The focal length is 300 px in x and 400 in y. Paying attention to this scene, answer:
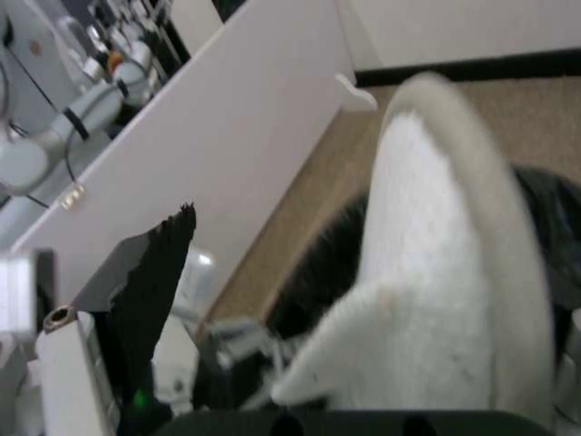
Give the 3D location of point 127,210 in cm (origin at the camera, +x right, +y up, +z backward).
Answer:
(-35.9, 1.6, -64.3)

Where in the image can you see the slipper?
(436, 242)

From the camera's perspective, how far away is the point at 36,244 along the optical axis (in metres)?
0.55

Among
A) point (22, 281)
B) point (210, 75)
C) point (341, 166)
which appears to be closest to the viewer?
point (22, 281)

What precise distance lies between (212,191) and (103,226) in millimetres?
255

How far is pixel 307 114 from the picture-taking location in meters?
0.98

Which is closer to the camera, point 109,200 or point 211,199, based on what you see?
point 109,200

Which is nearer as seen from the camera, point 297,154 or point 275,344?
point 275,344

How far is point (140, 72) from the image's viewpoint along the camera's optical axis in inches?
36.82

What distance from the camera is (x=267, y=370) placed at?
214mm

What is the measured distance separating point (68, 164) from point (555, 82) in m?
1.26

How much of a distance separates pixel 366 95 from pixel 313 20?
0.840 feet

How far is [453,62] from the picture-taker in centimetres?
86.1

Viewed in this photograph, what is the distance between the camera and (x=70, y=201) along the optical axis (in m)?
0.57

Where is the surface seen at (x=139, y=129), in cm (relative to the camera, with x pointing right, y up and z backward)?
(-33.3, 14.9, -64.4)

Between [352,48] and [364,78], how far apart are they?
9.3 cm

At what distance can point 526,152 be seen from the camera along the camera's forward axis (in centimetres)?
62.9

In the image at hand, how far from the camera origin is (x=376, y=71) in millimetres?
1060
